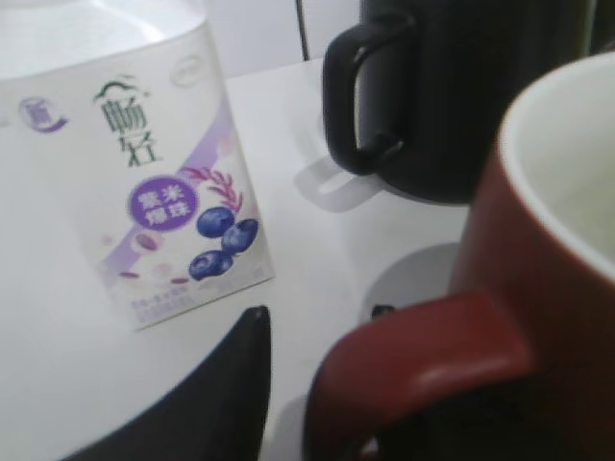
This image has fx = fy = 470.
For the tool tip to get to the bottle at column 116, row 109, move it 5.0 centimetres to the left, 5.8 centimetres up and 2.0 centimetres forward.
